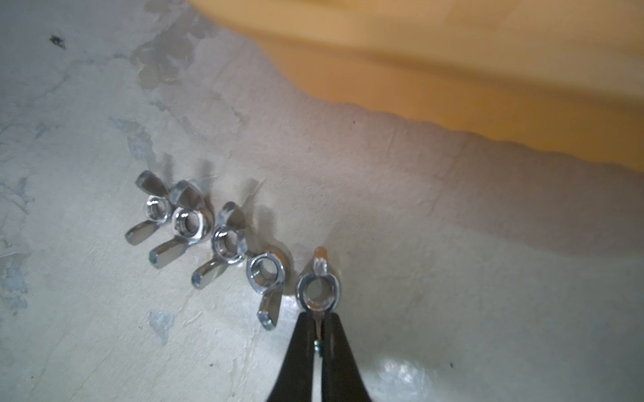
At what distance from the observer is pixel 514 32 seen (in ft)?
0.303

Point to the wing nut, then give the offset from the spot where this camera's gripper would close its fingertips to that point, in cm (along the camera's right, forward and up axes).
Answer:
[317,288], offset (-0.1, 1.6, 0.9)

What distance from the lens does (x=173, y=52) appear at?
127mm

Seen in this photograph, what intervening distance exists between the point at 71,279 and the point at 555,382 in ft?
0.836

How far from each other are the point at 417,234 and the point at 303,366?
0.226ft

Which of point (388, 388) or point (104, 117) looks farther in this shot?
point (104, 117)

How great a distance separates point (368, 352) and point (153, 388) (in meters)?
0.123

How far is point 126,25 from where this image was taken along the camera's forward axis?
13.3cm

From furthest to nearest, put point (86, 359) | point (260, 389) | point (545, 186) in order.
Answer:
point (86, 359), point (260, 389), point (545, 186)

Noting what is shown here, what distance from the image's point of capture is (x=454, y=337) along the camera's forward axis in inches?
3.94

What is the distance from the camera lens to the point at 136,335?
130 millimetres

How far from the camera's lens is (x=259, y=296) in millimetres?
117

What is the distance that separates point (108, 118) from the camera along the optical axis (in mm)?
134

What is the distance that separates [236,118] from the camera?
0.119 m

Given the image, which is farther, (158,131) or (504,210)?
(158,131)

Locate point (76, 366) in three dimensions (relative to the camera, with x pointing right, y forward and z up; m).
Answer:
(-0.147, 0.138, -0.096)

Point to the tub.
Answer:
(452,69)

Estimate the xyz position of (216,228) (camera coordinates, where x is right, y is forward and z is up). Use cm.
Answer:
(-5.1, 11.5, -1.4)

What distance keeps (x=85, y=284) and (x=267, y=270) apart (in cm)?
11.8
